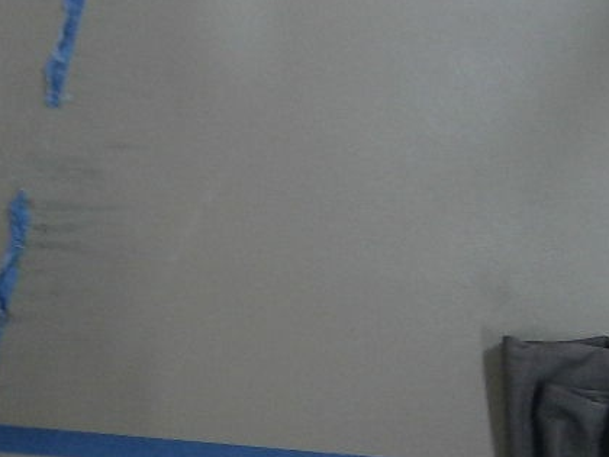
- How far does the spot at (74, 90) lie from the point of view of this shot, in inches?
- Around 12.8 in.
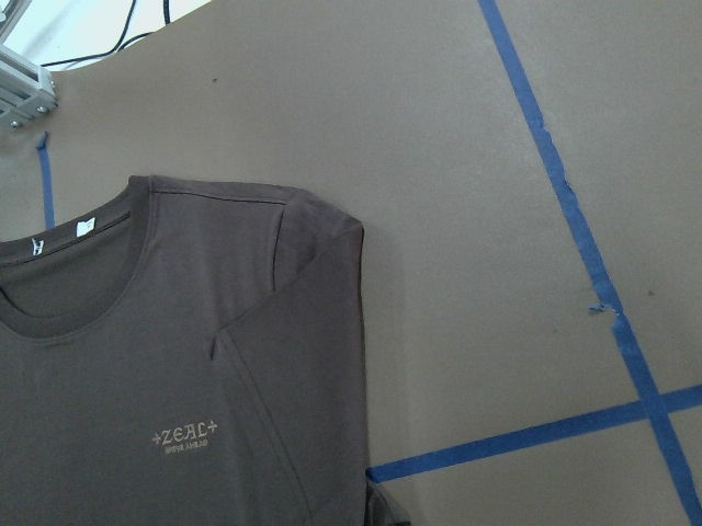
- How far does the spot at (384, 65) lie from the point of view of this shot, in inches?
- Around 14.6 in.
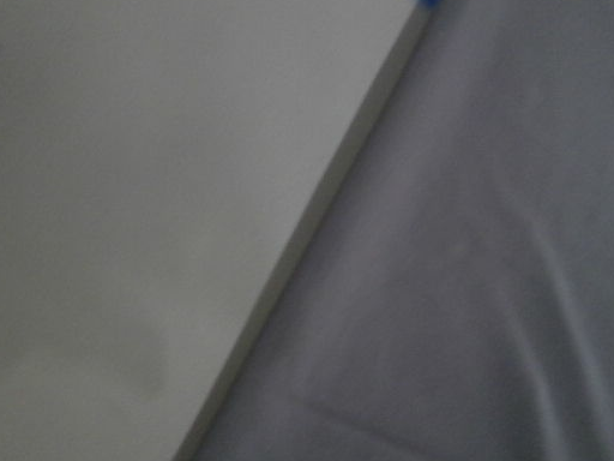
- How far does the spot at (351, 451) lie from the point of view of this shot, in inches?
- Around 9.3 in.
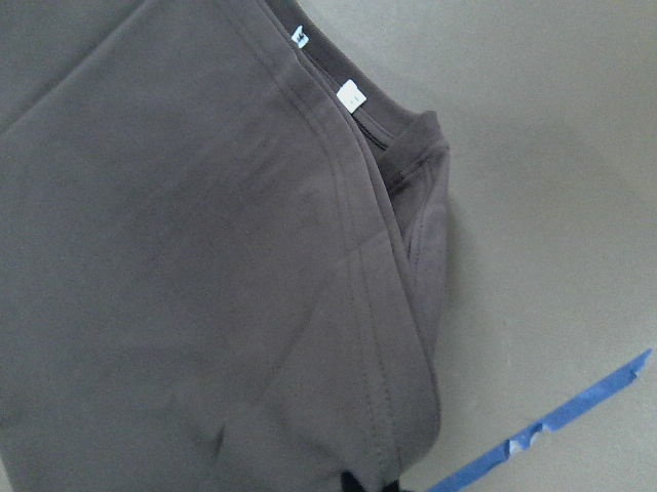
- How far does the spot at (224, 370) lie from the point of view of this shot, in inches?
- Around 11.0 in.
